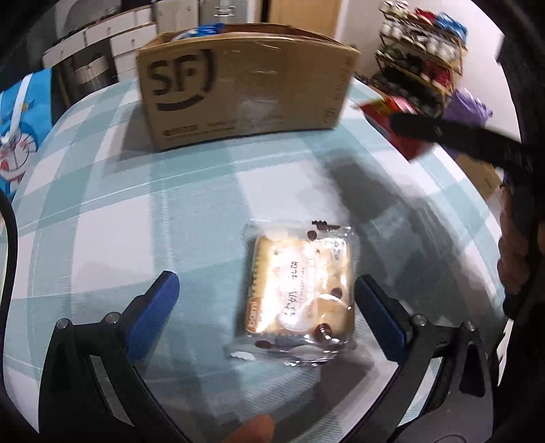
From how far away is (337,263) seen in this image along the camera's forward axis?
0.435 feet

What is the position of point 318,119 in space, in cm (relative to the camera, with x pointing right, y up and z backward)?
(7.0, 13.1, -26.3)

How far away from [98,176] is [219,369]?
26.0 cm

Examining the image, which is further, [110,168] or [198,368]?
[110,168]

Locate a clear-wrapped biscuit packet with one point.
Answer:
(300, 290)

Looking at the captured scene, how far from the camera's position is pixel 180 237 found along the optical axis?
17.1 centimetres

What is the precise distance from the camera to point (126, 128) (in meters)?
0.27

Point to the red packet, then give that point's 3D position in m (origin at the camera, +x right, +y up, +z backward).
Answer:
[390, 110], at (0.118, 0.100, -0.158)

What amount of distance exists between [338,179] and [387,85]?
7.175 feet

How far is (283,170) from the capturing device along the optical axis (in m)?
0.23

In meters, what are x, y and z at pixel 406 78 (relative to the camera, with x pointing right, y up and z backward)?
(1.412, 1.367, -1.436)

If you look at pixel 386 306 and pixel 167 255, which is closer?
pixel 386 306

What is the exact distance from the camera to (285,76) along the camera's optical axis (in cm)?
19.6

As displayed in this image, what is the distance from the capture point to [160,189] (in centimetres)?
19.9

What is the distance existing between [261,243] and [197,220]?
0.248 ft

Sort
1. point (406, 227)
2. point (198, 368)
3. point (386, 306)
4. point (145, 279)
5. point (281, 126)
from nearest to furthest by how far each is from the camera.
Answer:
point (386, 306) < point (198, 368) < point (145, 279) < point (406, 227) < point (281, 126)

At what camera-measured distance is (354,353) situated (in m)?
0.12

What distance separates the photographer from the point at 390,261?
0.552 ft

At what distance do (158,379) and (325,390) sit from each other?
11.9 centimetres

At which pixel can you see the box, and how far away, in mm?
[245,92], 201 mm
